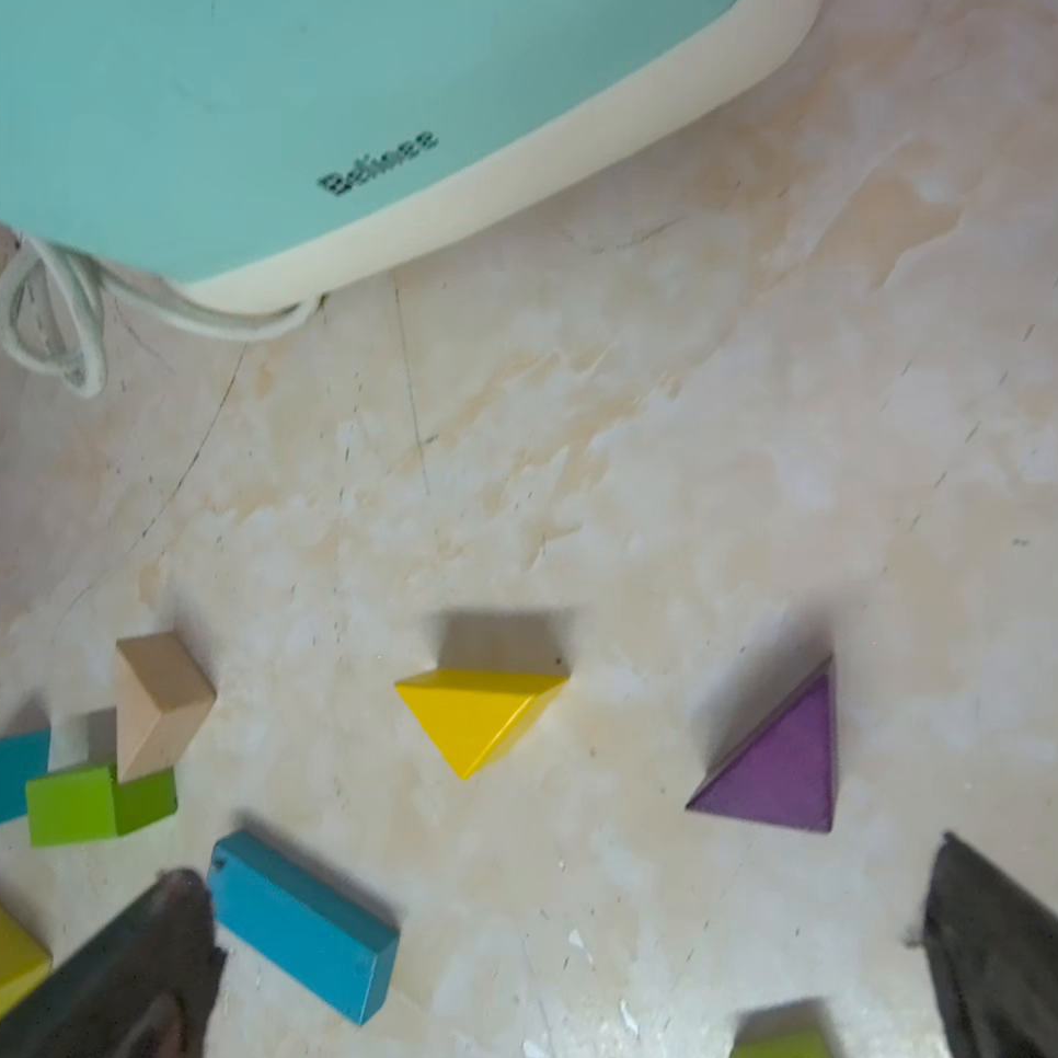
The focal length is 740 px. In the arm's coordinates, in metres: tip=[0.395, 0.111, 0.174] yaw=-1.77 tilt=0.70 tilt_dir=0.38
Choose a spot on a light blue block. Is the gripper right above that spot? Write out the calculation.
Light blue block: pixel (323, 939)
Where the gripper would land: (767, 724)
Error right in the image ≈ -0.179 m
Error up in the image ≈ -0.095 m
Image right, in the arm's axes = (cos(yaw), sin(yaw)) = (cos(-1.77), sin(-1.77)) = (-0.198, -0.980)
Image up, in the arm's axes = (-sin(yaw), cos(yaw)) = (0.980, -0.198)
Move = error right · image right + error up · image up = -0.179 · (-0.198, -0.980) + (-0.095) · (0.980, -0.198) = (-0.058, 0.194) m
Goal = tip + move = (0.395, 0.111) + (-0.058, 0.194) = (0.337, 0.305) m
Length of the move = √((-0.058)² + 0.194²) = 0.202 m
Lined up (within 0.02 m)? 0.202 ≥ 0.02, so no
